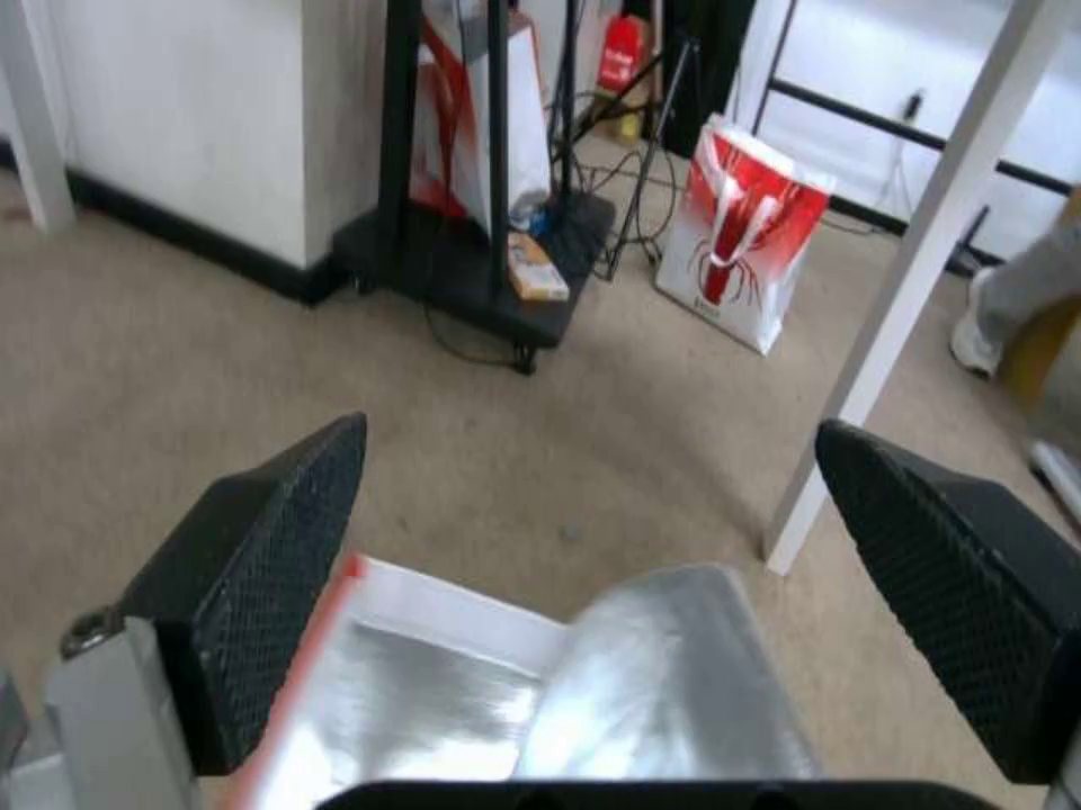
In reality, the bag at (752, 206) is 27.2 cm wide.
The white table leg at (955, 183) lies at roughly 51.9 cm from the camera.
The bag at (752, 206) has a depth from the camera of 113.3 cm.
